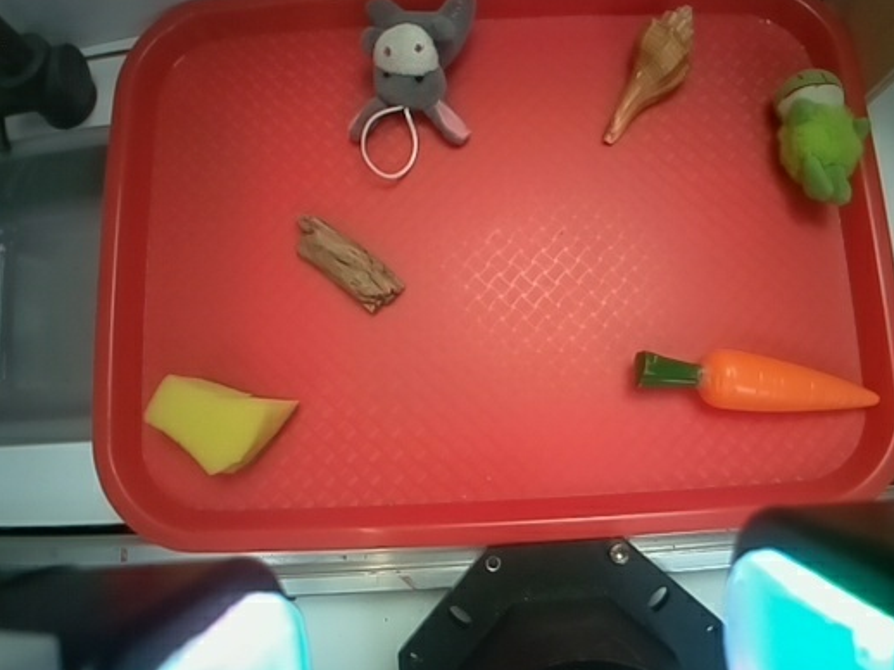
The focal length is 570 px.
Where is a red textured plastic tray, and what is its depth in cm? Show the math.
Pixel: (473, 413)
Endpoints: (103, 276), (887, 240)
Apparent span = √((887 − 103)² + (276 − 240)²) = 785 px
Physical span ≈ 41.2 cm
Distance = focal length × physical span / apparent span = 570 × 41.2 / 785 = 29.9 cm
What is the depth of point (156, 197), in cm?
30.9
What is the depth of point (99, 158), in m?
0.316
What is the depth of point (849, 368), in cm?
29.9
